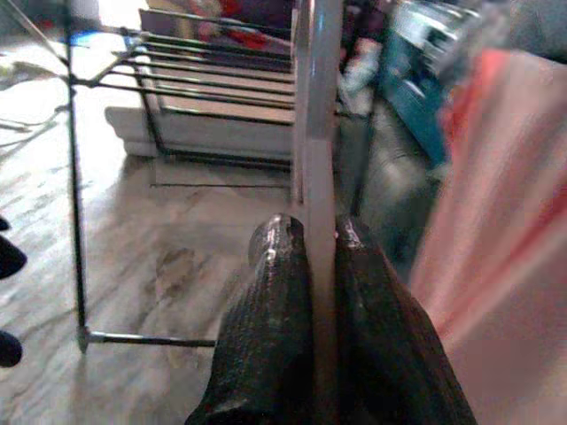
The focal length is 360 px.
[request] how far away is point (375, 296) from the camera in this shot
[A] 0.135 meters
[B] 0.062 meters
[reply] [B] 0.062 meters
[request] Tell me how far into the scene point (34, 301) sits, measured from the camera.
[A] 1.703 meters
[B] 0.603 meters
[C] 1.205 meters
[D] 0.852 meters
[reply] [D] 0.852 meters
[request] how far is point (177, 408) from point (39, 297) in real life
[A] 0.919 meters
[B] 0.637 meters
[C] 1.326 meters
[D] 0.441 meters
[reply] [D] 0.441 meters
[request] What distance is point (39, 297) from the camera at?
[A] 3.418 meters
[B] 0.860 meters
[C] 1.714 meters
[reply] [B] 0.860 meters
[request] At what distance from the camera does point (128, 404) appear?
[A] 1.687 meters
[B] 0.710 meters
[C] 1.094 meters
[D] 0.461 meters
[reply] [B] 0.710 meters
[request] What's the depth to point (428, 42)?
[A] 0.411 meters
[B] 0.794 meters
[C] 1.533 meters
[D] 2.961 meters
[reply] [B] 0.794 meters
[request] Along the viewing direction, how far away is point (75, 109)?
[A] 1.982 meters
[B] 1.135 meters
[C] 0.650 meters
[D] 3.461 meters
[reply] [C] 0.650 meters
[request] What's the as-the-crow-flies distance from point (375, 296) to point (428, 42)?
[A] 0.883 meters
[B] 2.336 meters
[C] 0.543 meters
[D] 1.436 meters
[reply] [A] 0.883 meters
